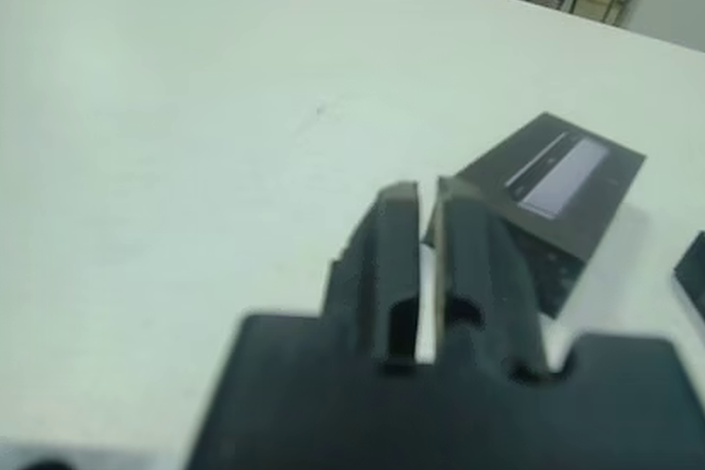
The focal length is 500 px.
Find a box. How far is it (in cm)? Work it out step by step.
Location: (557, 179)
Edges: (470, 164), (601, 238)
Apparent size = √((601 − 470)² + (238 − 164)²) = 150 px
Real size ≈ 5.3 cm
Depth = focal length × real size / apparent size = 500 × 5.3 / 150 = 17.7 cm
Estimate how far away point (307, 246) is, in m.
0.17
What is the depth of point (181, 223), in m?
0.16
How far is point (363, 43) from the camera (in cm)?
34.4
